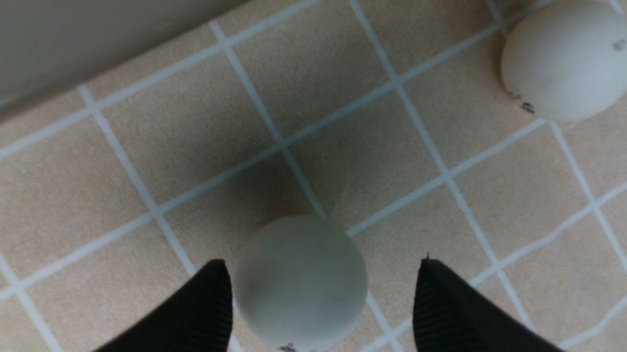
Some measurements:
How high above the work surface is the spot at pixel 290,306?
It's 36 millimeters up.
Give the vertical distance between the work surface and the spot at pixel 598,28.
Its height is 37 millimeters.
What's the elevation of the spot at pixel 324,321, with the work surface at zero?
Its height is 37 millimeters.
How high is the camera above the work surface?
The camera is at 152 millimeters.
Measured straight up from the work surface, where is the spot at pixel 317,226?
Its height is 26 millimeters.
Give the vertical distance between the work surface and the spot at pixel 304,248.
Its height is 33 millimeters.
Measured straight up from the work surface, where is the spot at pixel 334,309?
It's 37 millimeters up.
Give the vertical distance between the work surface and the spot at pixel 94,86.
Its height is 0 millimeters.
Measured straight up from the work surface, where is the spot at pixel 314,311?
Its height is 37 millimeters.
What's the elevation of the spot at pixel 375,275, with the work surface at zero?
It's 0 millimeters up.
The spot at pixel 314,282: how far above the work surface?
Its height is 37 millimeters.
